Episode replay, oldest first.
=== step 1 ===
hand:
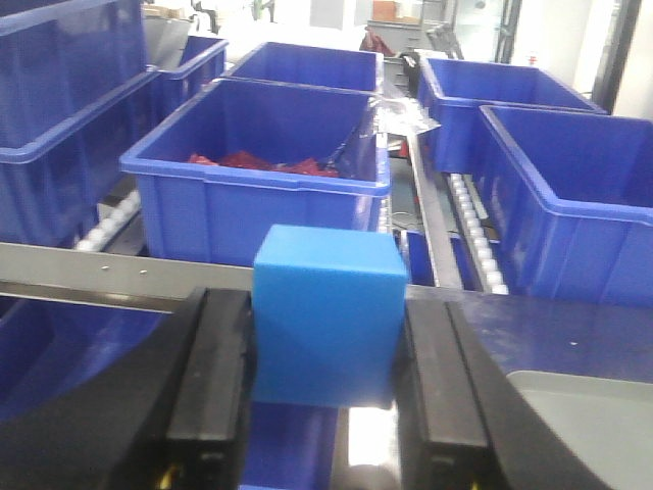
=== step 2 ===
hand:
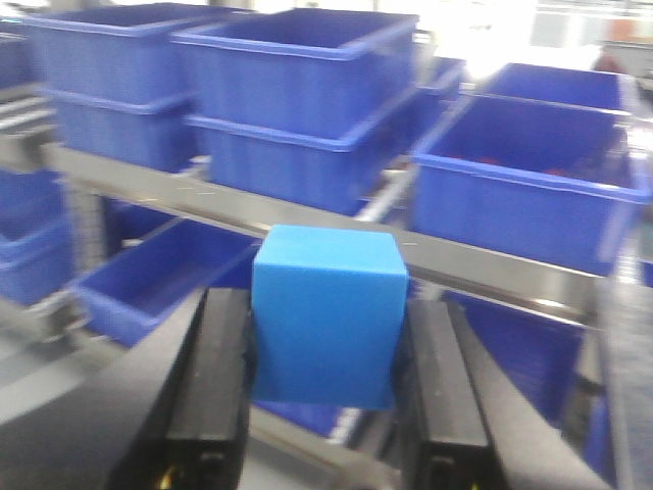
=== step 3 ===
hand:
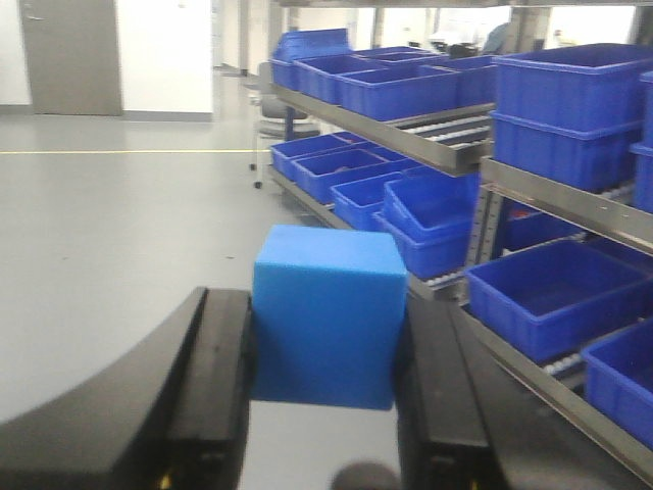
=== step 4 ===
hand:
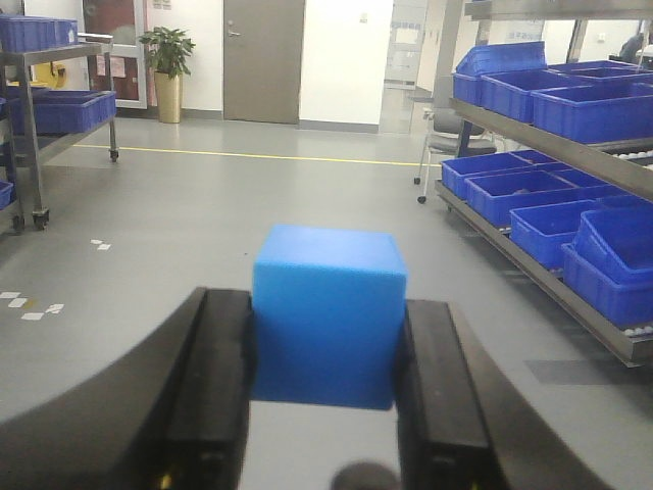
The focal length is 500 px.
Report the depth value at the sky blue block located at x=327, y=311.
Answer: 10.4cm
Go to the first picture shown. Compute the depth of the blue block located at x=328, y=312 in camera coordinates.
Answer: 10.9cm
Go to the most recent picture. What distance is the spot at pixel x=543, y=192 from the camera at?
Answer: 244.8cm
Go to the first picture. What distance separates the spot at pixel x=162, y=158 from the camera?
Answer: 75.4cm
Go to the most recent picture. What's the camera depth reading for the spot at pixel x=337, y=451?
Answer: 137.3cm
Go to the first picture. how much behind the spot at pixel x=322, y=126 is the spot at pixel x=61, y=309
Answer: 17.6cm
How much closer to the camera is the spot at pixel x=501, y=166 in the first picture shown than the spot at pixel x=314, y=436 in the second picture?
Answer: 44.1cm
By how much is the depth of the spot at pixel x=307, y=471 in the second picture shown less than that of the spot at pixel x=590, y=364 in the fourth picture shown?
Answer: 25.4cm
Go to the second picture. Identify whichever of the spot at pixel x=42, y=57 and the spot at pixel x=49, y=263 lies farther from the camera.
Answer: The spot at pixel x=49, y=263
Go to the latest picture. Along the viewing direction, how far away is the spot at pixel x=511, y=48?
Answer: 271.3cm
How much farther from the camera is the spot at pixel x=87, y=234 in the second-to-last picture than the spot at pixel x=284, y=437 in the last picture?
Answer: 122.2cm
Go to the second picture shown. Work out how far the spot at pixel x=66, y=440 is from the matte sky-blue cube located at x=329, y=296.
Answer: 5.7cm
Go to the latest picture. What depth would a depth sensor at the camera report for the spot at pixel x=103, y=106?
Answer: 341.9cm
